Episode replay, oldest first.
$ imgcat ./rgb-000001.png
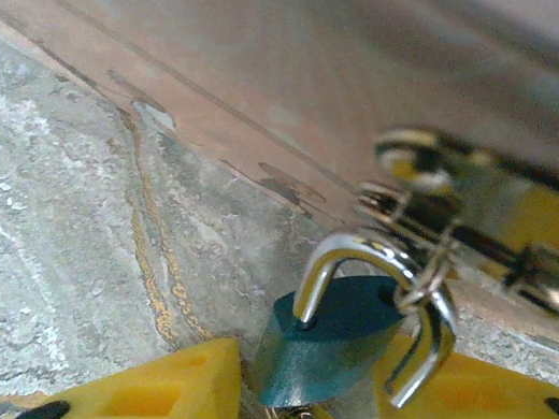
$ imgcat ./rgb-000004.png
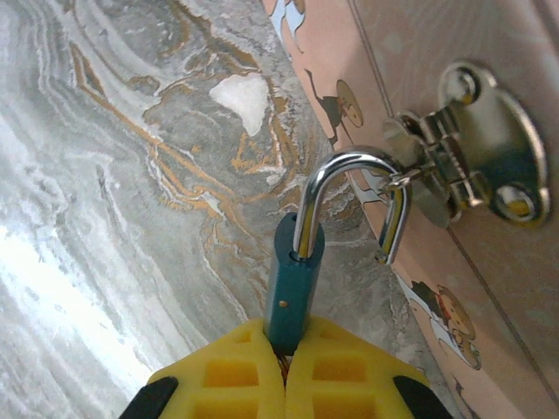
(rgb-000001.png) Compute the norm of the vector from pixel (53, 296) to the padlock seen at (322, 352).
Around 0.070 m.
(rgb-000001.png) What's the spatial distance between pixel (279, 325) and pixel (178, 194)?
My estimate is 0.049 m.
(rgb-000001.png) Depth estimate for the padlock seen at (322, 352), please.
The padlock seen at (322, 352) sits about 0.070 m away.
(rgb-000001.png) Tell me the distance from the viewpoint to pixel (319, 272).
About 0.065 m from the camera.
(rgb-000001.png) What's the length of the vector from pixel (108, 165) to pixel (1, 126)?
Around 0.031 m.
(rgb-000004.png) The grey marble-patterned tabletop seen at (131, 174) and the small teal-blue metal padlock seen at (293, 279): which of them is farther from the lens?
Probably the grey marble-patterned tabletop.
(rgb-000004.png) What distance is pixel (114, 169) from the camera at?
0.113 m.
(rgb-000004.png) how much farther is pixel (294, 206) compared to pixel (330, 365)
Just about 0.045 m.
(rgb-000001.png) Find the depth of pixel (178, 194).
Roughly 0.106 m from the viewpoint.
